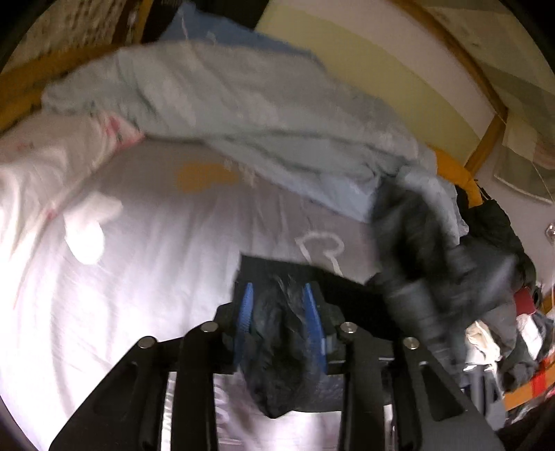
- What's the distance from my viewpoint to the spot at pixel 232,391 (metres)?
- That's 0.181 metres.
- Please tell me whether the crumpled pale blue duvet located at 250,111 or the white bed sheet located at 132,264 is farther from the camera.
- That would be the crumpled pale blue duvet.
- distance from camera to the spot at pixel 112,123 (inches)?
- Looks like 13.4 inches.
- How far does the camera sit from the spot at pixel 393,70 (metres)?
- Close to 0.674 metres.
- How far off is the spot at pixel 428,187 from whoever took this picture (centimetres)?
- 60.6 centimetres.
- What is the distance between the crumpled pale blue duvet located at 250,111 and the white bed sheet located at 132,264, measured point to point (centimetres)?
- That's roughly 41.6 centimetres.
